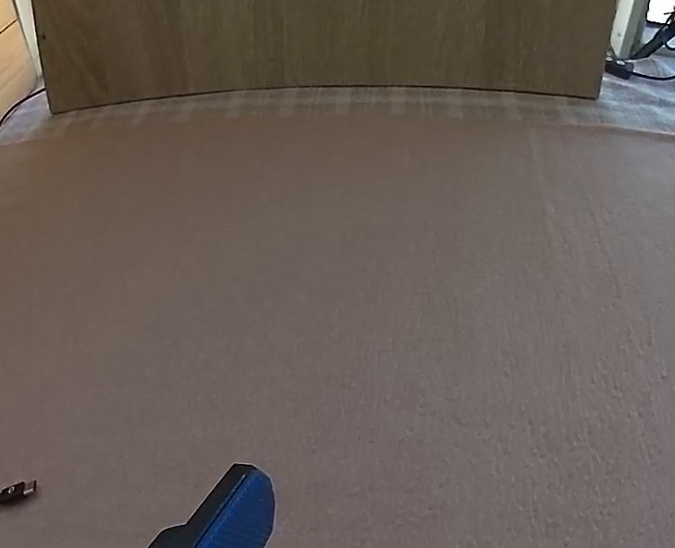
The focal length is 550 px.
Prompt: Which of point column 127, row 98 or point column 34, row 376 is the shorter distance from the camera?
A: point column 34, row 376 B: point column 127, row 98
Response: A

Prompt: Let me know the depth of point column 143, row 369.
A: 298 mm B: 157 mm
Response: A

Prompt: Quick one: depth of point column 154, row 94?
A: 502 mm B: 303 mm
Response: A

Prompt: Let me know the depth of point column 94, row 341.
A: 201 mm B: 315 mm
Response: B

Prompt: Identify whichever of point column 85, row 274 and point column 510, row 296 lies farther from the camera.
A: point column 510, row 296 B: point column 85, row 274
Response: B

